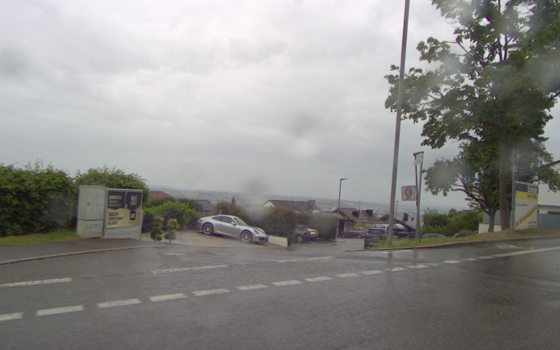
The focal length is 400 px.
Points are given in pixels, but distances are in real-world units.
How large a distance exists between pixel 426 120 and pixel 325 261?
12.5 meters

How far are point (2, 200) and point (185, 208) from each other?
13.1 meters

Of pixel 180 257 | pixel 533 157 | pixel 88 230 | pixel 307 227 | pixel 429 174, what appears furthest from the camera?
pixel 307 227

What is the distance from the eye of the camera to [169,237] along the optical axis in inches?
571

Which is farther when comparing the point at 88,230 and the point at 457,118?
the point at 457,118

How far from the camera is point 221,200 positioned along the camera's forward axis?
26.9 m

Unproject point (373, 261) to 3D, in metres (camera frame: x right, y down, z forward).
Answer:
(1.97, 1.78, 8.63)

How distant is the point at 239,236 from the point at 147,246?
1283 centimetres

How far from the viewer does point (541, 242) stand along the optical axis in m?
12.3

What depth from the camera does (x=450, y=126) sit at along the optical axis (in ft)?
57.6

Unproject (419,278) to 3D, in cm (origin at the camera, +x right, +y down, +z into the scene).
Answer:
(633, 458, 1871)

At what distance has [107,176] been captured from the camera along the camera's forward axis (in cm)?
1350

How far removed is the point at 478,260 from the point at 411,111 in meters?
11.7

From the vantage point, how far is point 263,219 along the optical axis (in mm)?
26062

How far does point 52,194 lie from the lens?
473 inches

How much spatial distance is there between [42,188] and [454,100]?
655 inches

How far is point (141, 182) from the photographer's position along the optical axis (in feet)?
48.1

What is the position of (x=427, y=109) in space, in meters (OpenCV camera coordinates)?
(6.92, -2.96, 19.70)

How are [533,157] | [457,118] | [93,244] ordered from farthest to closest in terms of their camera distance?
[533,157], [457,118], [93,244]

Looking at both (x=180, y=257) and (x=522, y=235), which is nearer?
(x=180, y=257)

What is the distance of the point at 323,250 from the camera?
10.2 m

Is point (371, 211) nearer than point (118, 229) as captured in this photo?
No

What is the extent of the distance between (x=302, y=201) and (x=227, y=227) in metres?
44.7
